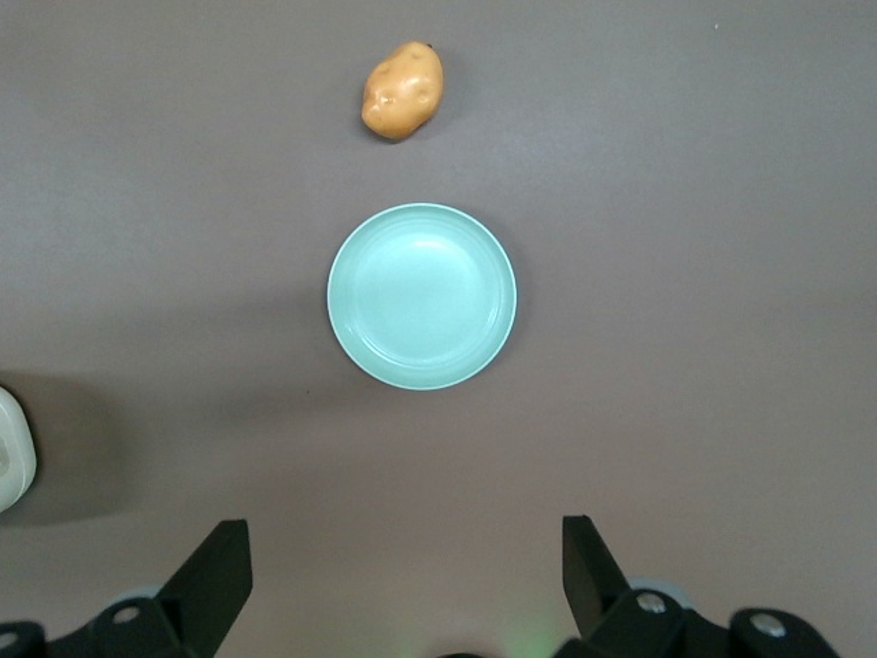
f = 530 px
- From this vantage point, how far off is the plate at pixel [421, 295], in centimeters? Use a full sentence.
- In camera coordinates, the plate at pixel [421, 295] has a depth of 56.7 cm.
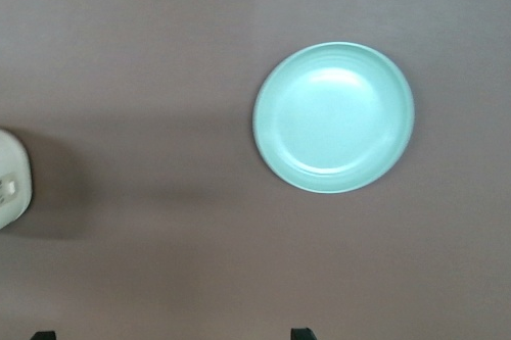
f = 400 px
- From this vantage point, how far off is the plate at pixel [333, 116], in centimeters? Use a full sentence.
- In camera coordinates, the plate at pixel [333, 116] has a depth of 52.6 cm.
